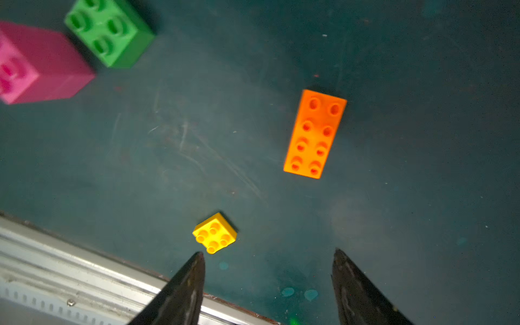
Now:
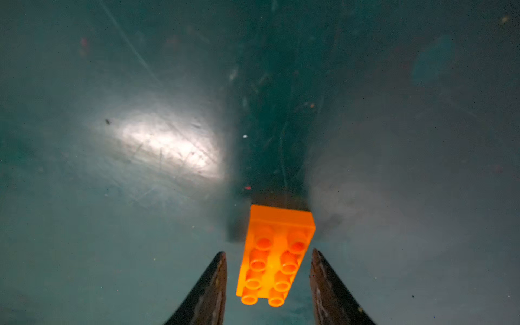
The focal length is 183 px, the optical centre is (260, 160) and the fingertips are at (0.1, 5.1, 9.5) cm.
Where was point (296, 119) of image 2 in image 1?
[356, 29]
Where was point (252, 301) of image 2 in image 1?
[297, 169]
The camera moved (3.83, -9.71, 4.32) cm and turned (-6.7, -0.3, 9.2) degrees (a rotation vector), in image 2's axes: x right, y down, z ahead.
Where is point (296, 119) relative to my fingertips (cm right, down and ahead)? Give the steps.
Match in image 1: (356, 29)
Lens distortion: small, but non-square pixels can throw off triangulation
Depth by eye ≈ 7.6 cm
Right of the camera = (x - centre x) · depth / focal length = (296 - 260) · 7.6 / 183 = 1.5 cm
Down from the camera = (y - centre y) · depth / focal length = (119 - 160) · 7.6 / 183 = -1.7 cm
Offset = (right, down, depth) - fingertips = (1.5, -1.7, 7.6) - (0.1, 5.1, 9.5) = (1.4, -6.8, -1.9) cm
Between the fingers? no
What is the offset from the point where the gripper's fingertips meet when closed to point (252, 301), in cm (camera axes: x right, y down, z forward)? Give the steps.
Match in image 1: (297, 169)
Lens distortion: small
Corrected for the turn = (297, 169) rotated by (6.7, 0.3, -9.2) degrees = (297, 142)
Shift in y = 142 - 301 = -159 px
Pixels from centre = 142 - 160 = -18 px
Depth = (focal length · move down - pixels from centre · move ahead) / shift = (183 · (-9.71) - (-18) · 4.32) / (-159) = (-1776.93 - (-77.76)) / (-159) = -1699.17 / (-159) = 10.7 cm
Right of the camera ≈ -0.5 cm
Down from the camera ≈ 7.7 cm
Offset = (right, down, depth) - fingertips = (-0.5, 7.7, 10.7) - (0.1, 5.1, 9.5) = (-0.6, 2.6, 1.2) cm
Between the fingers? no
